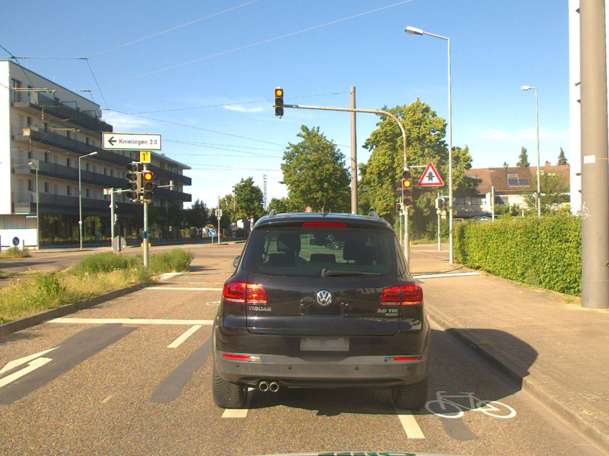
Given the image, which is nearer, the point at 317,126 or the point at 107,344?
the point at 107,344

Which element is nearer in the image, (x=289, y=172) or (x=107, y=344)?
(x=107, y=344)

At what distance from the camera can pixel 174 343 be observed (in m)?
8.27

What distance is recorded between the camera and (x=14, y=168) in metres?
57.3

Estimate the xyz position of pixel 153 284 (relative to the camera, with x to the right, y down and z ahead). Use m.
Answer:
(-4.04, 1.45, 16.74)

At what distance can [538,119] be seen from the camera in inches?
1223

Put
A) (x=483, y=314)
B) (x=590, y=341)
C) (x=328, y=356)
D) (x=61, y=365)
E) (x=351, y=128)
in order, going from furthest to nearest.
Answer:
1. (x=351, y=128)
2. (x=483, y=314)
3. (x=590, y=341)
4. (x=61, y=365)
5. (x=328, y=356)

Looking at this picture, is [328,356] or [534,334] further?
[534,334]

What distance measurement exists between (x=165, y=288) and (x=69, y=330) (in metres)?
6.56

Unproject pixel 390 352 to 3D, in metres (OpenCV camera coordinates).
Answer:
(0.66, 0.92, 4.71)

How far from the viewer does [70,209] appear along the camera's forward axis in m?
64.8

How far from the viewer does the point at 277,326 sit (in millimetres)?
4726

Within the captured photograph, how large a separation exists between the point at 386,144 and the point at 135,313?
40911 mm

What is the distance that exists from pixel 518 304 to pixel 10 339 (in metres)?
8.42

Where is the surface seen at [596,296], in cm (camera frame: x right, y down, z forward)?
(509, 114, 1050)

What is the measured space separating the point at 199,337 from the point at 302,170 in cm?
5917

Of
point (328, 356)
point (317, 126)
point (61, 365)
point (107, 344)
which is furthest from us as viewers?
point (317, 126)

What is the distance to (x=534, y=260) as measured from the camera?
47.7 feet

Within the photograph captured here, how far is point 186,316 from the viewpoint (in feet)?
35.7

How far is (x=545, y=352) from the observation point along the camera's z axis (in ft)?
23.1

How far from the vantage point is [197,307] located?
1214 centimetres

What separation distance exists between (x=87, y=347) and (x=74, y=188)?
65836 mm

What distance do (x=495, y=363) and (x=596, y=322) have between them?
278 cm
